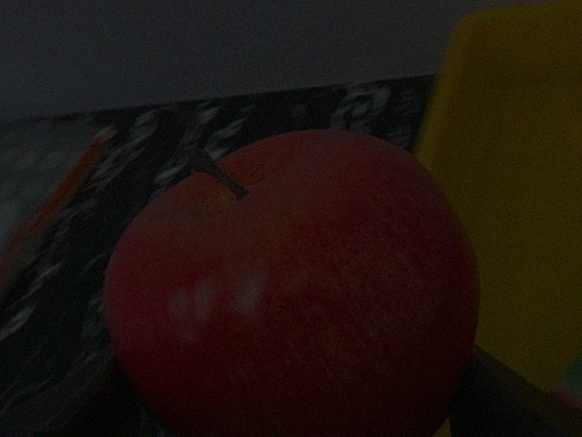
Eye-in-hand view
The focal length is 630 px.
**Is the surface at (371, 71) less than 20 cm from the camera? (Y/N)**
N

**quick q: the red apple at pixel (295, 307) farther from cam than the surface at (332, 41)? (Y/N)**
N

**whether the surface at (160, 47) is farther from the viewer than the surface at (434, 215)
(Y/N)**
Y

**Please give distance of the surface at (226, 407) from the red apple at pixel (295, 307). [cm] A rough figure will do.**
2 cm

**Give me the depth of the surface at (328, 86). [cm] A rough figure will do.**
59 cm

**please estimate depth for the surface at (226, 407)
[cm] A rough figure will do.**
11 cm

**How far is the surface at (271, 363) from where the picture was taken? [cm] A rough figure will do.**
10 cm

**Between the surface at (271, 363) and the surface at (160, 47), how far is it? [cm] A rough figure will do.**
56 cm

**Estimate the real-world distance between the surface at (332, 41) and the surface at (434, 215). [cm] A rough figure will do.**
46 cm

